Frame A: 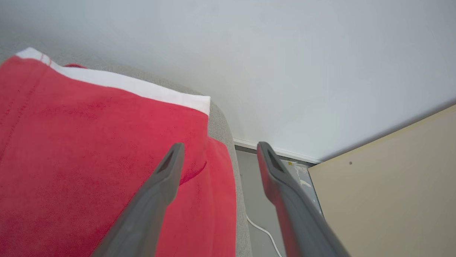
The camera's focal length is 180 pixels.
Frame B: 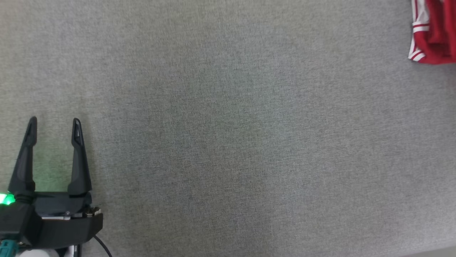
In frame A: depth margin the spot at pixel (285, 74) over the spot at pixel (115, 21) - 12 centimetres.
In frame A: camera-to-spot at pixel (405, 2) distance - 33 centimetres.
